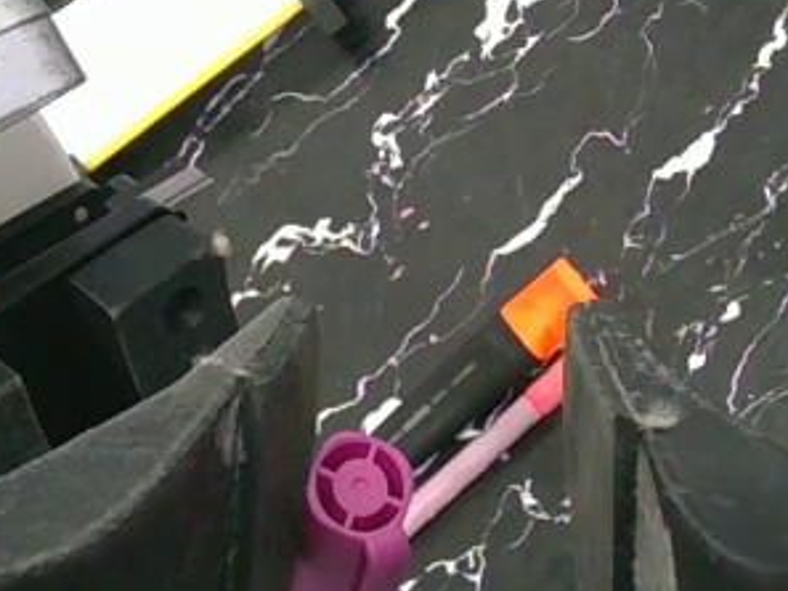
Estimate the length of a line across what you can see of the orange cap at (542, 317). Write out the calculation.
Real size ~ 3.2 cm
Edges: (520, 337), (584, 282)
Size in pixels = sqrt((584 - 520)**2 + (337 - 282)**2) = 84 px
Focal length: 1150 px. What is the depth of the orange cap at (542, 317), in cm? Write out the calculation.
Distance from the camera = focal length * real size / size in pixels = 1150 * 3.2 / 84 = 43.8 cm
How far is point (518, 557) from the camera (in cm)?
41.9
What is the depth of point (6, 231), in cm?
17.7
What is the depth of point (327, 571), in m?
0.131
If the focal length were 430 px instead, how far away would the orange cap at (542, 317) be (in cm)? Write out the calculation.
Distance from the camera = focal length * real size / size in pixels = 430 * 3.2 / 84 = 16.4 cm
